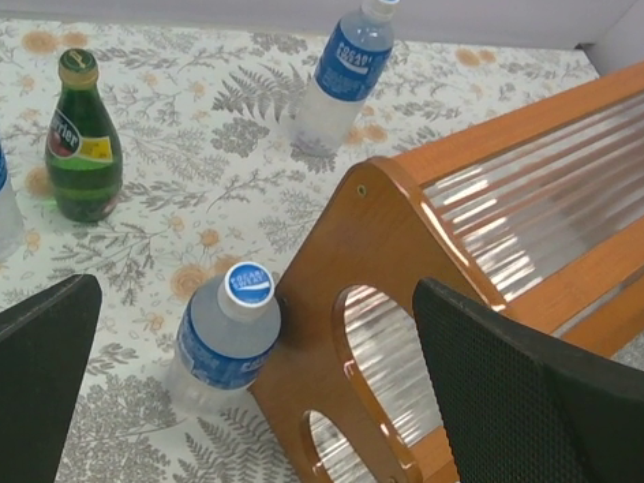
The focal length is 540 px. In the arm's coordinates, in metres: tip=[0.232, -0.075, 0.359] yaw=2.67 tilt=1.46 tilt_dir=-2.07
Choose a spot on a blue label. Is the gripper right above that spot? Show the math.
Blue label: at (348, 68)
Spot straight below the gripper: (149, 472)
Error right in the image ≈ 0.142 m
Error up in the image ≈ 0.352 m
Image right, in the arm's axes = (cos(yaw), sin(yaw)) = (cos(2.67), sin(2.67)) = (-0.891, 0.454)
Image up, in the arm's axes = (-sin(yaw), cos(yaw)) = (-0.454, -0.891)
Move = error right · image right + error up · image up = 0.142 · (-0.891, 0.454) + 0.352 · (-0.454, -0.891) = (-0.286, -0.249) m
New position = tip + move = (0.232, -0.075) + (-0.286, -0.249) = (-0.054, -0.324) m
Length of the move = √((-0.286)² + (-0.249)²) = 0.379 m
Lined up (within 0.02 m)? 0.379 ≥ 0.02, so no
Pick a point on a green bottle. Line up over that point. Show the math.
Green bottle: at (82, 153)
Spot straight below the gripper: (149, 472)
Error right in the image ≈ -0.089 m
Error up in the image ≈ 0.221 m
Image right, in the arm's axes = (cos(yaw), sin(yaw)) = (cos(2.67), sin(2.67)) = (-0.891, 0.454)
Image up, in the arm's axes = (-sin(yaw), cos(yaw)) = (-0.454, -0.891)
Move = error right · image right + error up · image up = -0.089 · (-0.891, 0.454) + 0.221 · (-0.454, -0.891) = (-0.021, -0.237) m
New position = tip + move = (0.232, -0.075) + (-0.021, -0.237) = (0.211, -0.312) m
Length of the move = √((-0.021)² + (-0.237)²) = 0.238 m
Already lined up (within 0.02 m)? 0.238 ≥ 0.02, so no
